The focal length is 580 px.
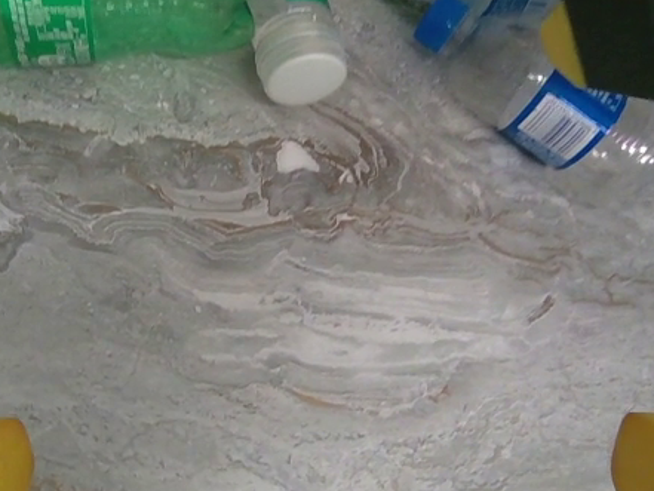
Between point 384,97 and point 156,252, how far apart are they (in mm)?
156

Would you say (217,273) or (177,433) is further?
(217,273)

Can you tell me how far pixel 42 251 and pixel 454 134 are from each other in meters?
0.22

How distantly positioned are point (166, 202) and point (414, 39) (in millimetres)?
190

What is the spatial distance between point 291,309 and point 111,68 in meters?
0.14

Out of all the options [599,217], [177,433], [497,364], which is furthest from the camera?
[599,217]

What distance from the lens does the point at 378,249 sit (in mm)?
277

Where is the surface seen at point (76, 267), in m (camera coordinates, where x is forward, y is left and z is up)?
(0.218, 0.095, -0.008)

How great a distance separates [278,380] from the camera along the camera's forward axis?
0.23m

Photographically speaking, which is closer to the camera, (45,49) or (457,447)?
(45,49)

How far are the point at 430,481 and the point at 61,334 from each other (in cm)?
15.7

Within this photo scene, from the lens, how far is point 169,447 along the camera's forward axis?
20.8 cm

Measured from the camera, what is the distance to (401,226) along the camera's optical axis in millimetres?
287

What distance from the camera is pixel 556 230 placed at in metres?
0.33

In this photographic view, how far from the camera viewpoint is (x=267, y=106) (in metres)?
0.28

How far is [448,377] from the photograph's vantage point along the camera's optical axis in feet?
0.87

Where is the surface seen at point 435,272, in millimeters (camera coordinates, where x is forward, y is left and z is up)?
(285, -52, -13)

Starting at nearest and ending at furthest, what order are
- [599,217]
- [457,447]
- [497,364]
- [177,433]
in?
[177,433] < [457,447] < [497,364] < [599,217]

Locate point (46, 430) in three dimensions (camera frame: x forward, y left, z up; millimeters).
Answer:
(194, 95, -63)

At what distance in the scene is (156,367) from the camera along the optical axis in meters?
0.22

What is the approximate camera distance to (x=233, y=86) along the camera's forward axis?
28.0 centimetres

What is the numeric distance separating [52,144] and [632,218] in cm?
32.7

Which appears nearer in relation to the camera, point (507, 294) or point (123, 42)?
point (123, 42)
